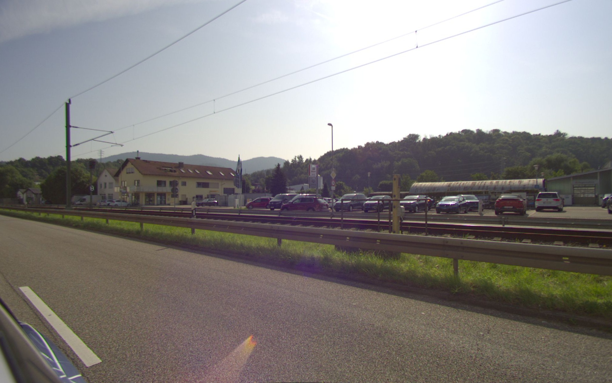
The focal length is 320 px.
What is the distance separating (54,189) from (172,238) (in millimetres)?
89946

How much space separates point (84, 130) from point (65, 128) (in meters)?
1.40

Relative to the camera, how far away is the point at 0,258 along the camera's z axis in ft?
26.9

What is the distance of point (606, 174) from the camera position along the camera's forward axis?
44.7m

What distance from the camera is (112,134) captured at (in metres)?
30.0

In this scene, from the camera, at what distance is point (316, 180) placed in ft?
114

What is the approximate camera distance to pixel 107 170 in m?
79.7

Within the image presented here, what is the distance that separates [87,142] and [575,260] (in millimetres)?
33568

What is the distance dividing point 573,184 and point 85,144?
62389 millimetres

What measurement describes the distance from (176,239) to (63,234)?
7.73 metres

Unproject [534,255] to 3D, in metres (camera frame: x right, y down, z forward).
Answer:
(3.12, 0.85, 4.26)

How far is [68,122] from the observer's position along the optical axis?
2744cm

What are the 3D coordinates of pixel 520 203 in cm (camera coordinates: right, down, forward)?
(1535, 91, 2229)

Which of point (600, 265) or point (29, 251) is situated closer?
point (600, 265)

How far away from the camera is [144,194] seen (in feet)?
214

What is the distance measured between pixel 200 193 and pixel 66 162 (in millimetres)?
49261

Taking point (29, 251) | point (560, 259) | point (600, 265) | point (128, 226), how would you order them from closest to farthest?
point (600, 265) < point (560, 259) < point (29, 251) < point (128, 226)

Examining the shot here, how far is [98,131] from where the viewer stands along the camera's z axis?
2903 cm

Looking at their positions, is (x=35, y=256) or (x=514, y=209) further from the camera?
(x=514, y=209)

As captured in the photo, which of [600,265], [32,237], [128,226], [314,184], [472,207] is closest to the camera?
[600,265]

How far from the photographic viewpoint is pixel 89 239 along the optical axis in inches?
460

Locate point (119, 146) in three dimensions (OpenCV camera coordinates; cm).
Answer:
(-1744, -413, 3045)

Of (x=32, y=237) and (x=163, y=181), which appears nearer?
(x=32, y=237)
